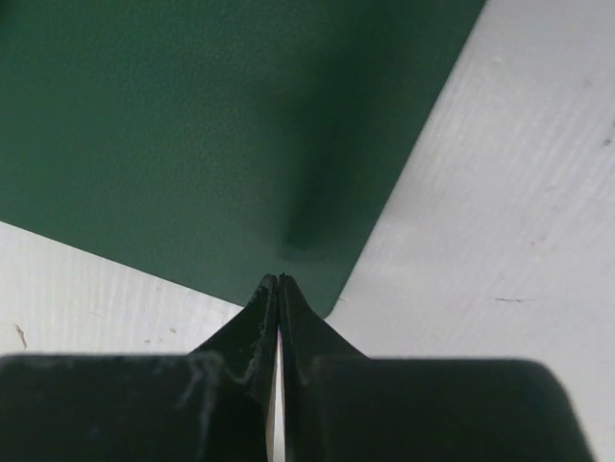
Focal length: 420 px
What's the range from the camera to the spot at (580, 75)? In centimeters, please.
13 centimeters.

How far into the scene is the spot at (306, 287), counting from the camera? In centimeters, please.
The depth is 17 centimeters.

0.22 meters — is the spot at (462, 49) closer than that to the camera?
Yes.

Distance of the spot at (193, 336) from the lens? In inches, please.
8 inches from the camera.

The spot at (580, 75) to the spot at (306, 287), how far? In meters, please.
Roughly 0.11 meters in a straight line.

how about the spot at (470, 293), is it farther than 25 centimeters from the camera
No.

